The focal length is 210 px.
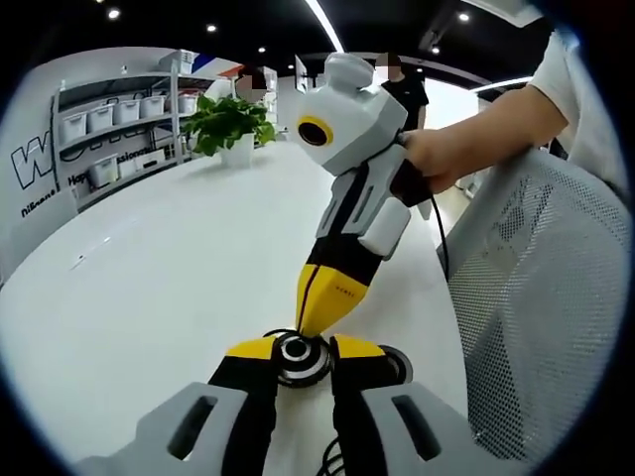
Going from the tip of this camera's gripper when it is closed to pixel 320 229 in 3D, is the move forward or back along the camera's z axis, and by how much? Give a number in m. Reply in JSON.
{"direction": "forward", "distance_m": 0.054}

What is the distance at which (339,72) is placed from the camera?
4.23 inches

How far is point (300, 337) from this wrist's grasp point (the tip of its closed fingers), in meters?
0.017

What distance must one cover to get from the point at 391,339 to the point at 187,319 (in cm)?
17.6

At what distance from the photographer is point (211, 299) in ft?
0.592

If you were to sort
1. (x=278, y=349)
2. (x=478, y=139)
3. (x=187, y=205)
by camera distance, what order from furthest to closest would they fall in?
(x=187, y=205) → (x=478, y=139) → (x=278, y=349)

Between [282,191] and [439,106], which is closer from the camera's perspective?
[282,191]

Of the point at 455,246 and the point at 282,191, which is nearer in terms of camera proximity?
the point at 455,246

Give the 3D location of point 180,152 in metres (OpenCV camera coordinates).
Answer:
(-1.583, -1.071, 1.960)

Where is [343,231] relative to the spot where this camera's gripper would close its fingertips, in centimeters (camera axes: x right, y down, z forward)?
(1.5, -6.5, 1.5)

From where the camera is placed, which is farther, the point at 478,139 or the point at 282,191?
the point at 282,191

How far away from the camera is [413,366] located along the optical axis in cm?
12.3

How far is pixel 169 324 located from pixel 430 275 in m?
0.272

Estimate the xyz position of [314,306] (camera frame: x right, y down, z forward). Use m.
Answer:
(0.000, 0.038, 0.119)

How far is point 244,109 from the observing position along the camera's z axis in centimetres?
63.5

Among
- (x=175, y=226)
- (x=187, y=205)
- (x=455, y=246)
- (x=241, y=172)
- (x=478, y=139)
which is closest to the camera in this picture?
(x=478, y=139)

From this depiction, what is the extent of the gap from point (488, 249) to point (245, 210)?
1.234 feet

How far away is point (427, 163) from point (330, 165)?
8.0 cm

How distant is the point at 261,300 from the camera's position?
0.183 m

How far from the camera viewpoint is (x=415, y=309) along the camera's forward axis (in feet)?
0.557

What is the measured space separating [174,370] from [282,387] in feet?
0.281

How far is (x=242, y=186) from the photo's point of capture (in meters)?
0.494

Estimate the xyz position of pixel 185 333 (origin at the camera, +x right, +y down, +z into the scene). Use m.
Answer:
(-0.110, 0.078, 0.144)

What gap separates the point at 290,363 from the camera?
11.0cm

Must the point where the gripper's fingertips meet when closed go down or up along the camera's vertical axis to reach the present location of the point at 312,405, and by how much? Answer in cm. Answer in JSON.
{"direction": "down", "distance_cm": 4.4}

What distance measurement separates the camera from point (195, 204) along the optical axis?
40.3cm

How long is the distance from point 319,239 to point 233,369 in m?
0.111
